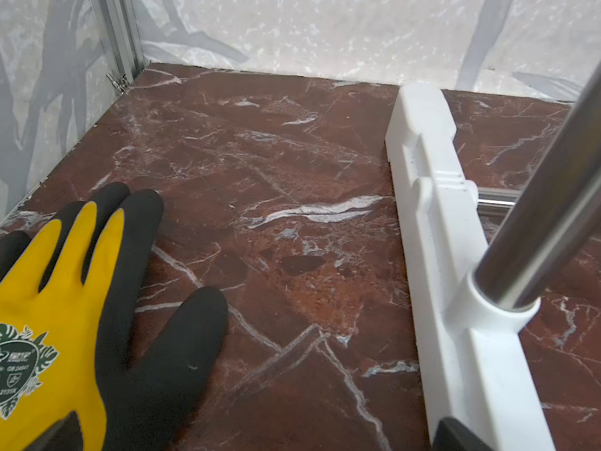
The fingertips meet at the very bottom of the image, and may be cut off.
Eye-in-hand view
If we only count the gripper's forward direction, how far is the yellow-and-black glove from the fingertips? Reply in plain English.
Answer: The yellow-and-black glove is 5.3 cm ahead.
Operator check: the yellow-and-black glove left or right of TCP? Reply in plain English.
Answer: left
